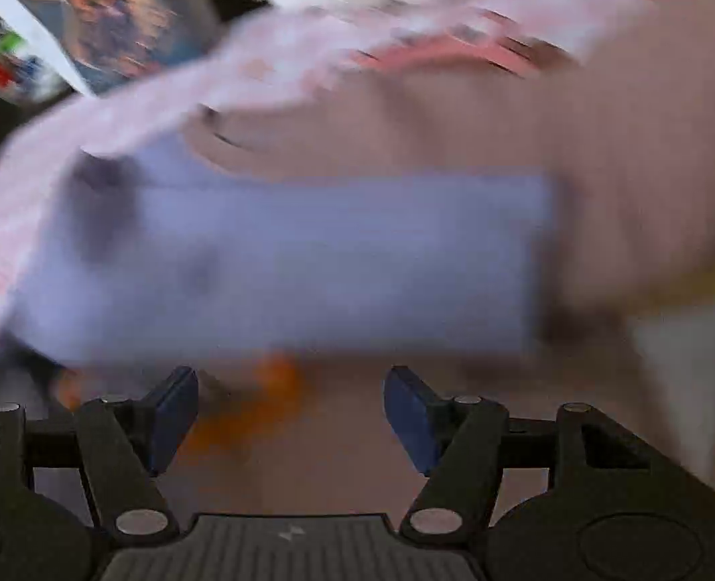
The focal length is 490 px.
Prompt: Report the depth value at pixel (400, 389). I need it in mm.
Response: Close to 116 mm.

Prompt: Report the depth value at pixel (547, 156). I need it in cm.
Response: Depth: 24.1 cm.

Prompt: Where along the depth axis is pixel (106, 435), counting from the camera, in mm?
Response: 74 mm or so.

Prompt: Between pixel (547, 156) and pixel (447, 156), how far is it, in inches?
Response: Looks like 2.1 in.

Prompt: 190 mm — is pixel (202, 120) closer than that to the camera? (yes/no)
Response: no

